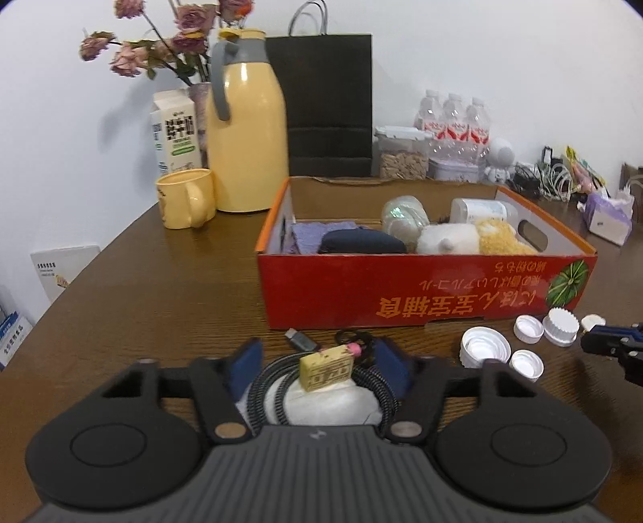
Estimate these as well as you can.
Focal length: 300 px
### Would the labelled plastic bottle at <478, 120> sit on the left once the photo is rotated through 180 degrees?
yes

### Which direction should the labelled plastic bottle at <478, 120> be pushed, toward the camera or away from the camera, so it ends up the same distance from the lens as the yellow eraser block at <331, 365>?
toward the camera

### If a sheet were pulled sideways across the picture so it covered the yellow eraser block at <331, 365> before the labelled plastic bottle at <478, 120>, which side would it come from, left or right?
left

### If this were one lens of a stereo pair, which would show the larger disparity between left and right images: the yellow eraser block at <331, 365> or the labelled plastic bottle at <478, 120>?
the yellow eraser block

